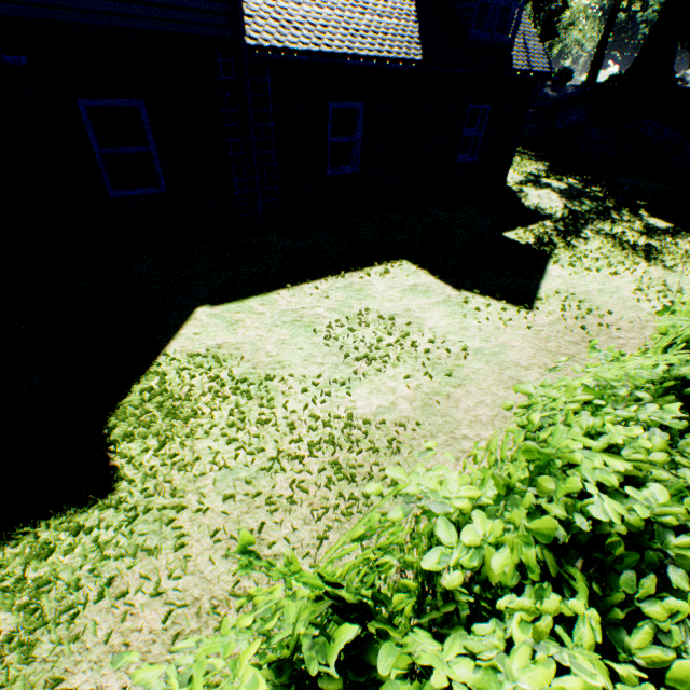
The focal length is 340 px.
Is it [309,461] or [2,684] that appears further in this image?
[309,461]

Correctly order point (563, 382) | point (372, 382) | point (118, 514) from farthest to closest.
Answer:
1. point (372, 382)
2. point (118, 514)
3. point (563, 382)

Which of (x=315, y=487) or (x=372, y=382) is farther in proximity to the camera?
(x=372, y=382)

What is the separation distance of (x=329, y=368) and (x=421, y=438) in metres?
1.62

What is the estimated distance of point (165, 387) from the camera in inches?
174

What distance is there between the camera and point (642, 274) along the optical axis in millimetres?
8109

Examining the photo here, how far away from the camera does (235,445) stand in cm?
389

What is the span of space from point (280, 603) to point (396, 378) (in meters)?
3.85

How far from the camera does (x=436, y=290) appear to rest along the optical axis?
6930 millimetres

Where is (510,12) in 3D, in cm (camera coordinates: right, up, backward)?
(488, 981, -1018)

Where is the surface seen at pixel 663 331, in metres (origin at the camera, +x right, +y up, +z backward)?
(2.73, 0.12, -2.96)

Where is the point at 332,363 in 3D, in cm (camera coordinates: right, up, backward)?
(-18, -28, -504)

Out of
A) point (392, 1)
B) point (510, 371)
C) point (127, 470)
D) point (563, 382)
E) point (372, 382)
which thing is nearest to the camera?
point (563, 382)

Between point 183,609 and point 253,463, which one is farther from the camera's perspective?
point 253,463

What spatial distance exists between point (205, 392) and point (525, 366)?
15.2 feet

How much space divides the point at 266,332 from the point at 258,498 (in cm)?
272

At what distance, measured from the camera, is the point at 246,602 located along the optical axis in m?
1.90

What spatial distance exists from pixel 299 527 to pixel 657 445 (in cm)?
280

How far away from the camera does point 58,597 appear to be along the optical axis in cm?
273

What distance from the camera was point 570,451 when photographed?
1352mm

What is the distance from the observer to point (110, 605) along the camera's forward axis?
2717mm

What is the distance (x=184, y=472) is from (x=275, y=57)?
759 cm

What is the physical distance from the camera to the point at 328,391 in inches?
178
